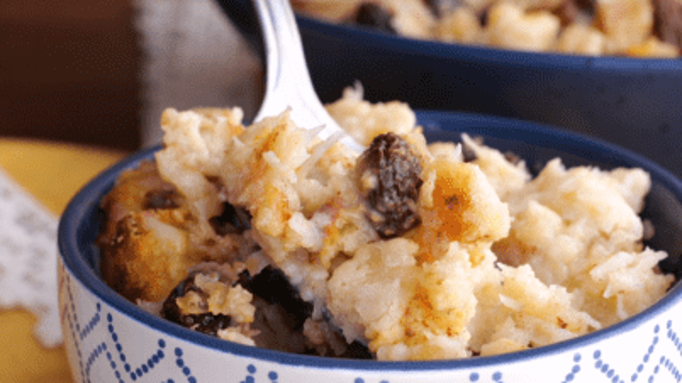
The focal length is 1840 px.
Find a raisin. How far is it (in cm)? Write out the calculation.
Location: (391, 185)
Opposite edges: (387, 134), (394, 236)
Size in pixels = √((394 - 387)² + (236 - 134)²) = 102 px
Actual size ≈ 1.7 cm
Depth = focal length × actual size / size in pixels = 1840 × 1.7 / 102 = 30.7 cm
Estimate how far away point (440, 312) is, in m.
0.289
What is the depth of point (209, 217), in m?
0.322
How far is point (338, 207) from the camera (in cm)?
30.3
